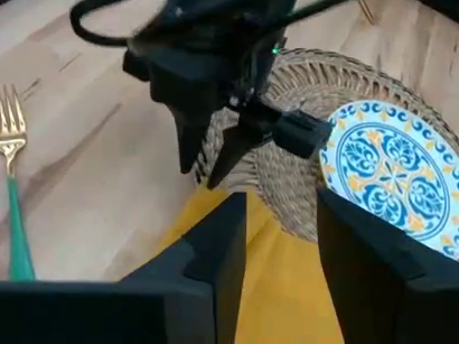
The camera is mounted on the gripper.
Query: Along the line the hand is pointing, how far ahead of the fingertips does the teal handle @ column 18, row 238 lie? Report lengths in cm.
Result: 14.5 centimeters
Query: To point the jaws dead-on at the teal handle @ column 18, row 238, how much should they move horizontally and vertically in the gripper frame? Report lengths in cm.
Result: Left: 19.3 centimeters, down: 11.0 centimeters
